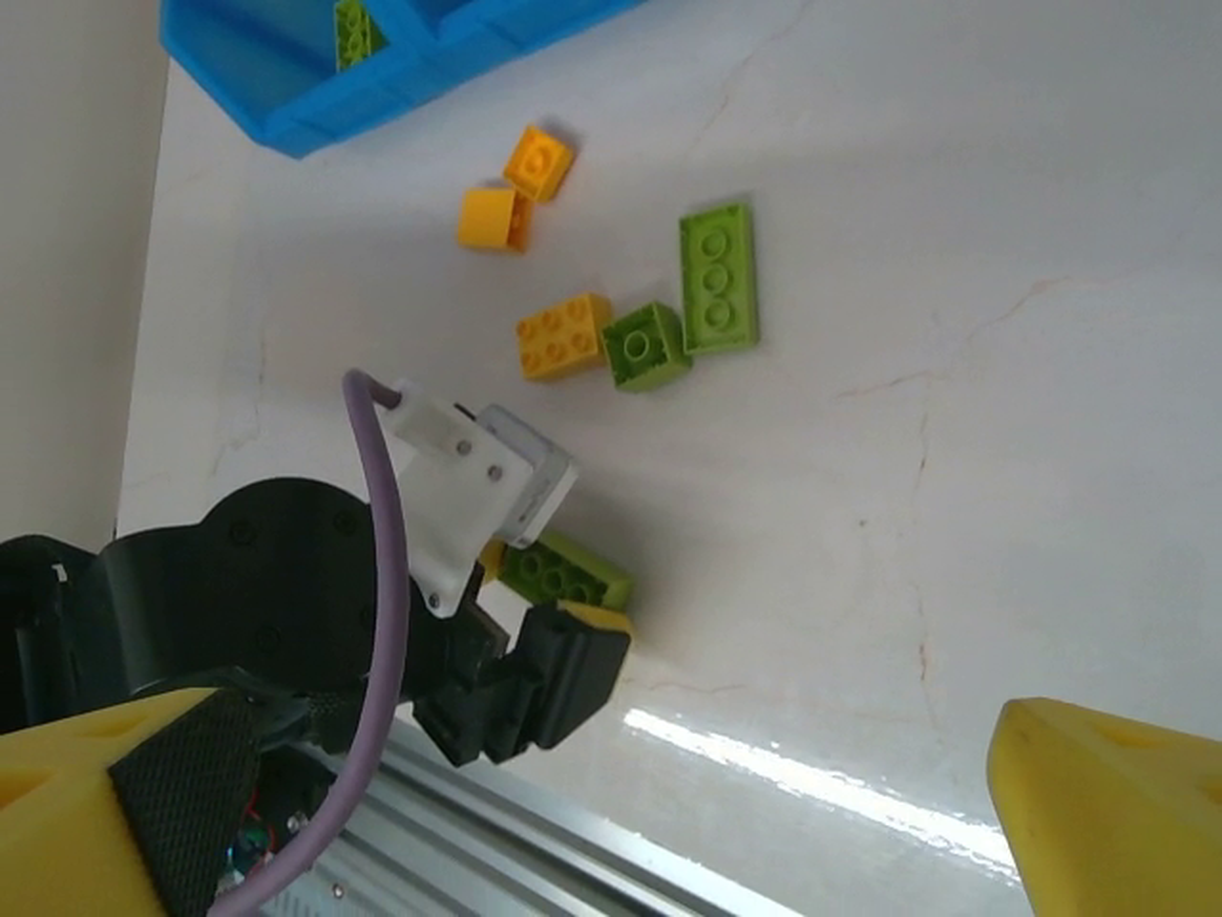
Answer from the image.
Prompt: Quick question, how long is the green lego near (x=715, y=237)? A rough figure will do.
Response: around 6 centimetres

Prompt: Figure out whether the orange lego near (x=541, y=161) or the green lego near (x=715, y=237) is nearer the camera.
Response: the green lego

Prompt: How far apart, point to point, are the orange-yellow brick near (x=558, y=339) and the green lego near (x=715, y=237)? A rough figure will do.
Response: around 9 centimetres

